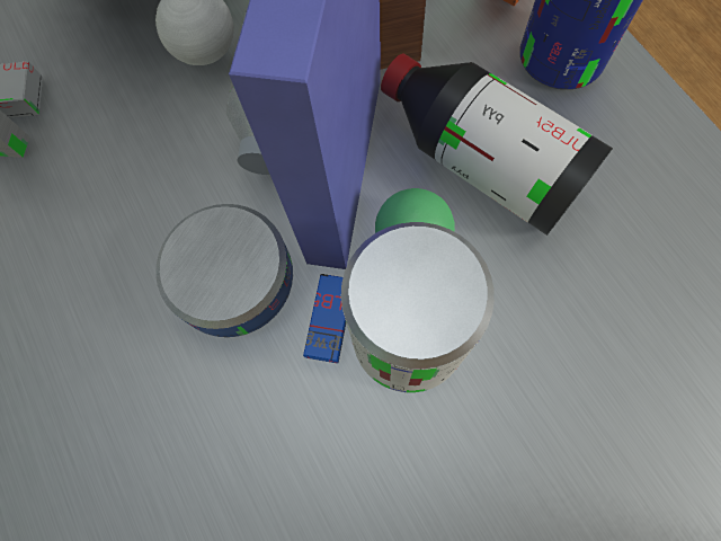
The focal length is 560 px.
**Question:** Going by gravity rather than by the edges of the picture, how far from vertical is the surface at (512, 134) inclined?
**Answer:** 71 deg.

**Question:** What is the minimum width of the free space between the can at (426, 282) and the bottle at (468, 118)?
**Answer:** 0.067 m.

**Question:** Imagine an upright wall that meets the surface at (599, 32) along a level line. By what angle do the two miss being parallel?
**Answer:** 0 deg.

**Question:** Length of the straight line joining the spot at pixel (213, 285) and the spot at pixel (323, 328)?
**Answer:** 0.075 m.

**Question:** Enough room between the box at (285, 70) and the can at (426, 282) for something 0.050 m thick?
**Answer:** No.

